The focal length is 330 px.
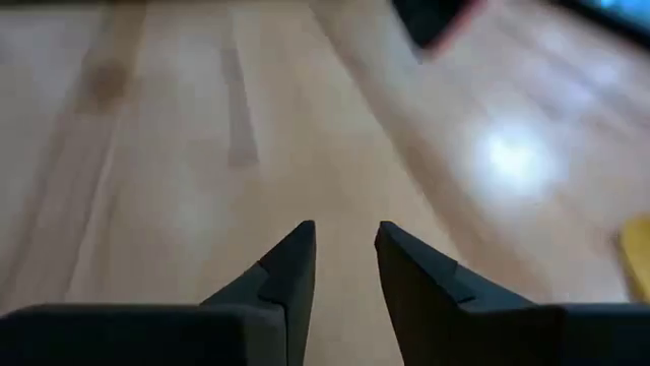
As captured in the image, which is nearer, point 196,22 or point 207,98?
point 207,98

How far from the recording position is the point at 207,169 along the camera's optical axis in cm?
21.3

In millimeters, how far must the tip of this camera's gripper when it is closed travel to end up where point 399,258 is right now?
26

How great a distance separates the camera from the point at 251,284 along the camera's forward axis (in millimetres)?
66

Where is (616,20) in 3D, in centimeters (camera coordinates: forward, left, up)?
(38.1, -33.9, 18.8)

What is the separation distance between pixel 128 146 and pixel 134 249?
0.287 ft

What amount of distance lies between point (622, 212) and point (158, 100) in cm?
33.3

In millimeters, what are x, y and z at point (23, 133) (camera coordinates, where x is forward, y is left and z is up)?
(229, 209, 35)

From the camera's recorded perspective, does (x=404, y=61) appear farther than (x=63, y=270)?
Yes

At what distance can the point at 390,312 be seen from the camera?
9.4cm

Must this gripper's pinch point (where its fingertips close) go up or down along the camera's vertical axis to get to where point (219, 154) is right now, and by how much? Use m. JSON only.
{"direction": "up", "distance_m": 0.039}

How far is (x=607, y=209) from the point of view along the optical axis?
20.4cm

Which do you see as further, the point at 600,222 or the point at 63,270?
the point at 600,222

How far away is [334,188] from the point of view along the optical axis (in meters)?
0.206

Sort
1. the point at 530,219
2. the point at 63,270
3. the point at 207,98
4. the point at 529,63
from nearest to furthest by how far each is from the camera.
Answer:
the point at 63,270 < the point at 530,219 < the point at 207,98 < the point at 529,63

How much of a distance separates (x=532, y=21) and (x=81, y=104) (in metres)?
0.505

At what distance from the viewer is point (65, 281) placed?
0.157m

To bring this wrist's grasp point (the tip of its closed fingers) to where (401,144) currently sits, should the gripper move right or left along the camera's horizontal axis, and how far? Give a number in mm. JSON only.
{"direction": "right", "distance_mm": 45}

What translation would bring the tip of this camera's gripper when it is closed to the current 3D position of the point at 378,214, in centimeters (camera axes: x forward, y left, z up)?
(8.4, -2.1, 0.1)

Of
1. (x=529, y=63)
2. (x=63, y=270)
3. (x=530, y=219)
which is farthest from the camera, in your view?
(x=529, y=63)

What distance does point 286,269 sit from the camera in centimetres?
7.2

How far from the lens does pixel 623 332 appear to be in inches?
1.49

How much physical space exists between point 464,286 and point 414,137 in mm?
191

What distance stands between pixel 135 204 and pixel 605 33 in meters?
0.524

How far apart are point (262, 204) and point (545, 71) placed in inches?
12.36

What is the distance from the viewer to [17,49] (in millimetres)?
312

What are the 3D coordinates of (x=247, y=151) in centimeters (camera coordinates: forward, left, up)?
(22.5, 5.2, 2.2)
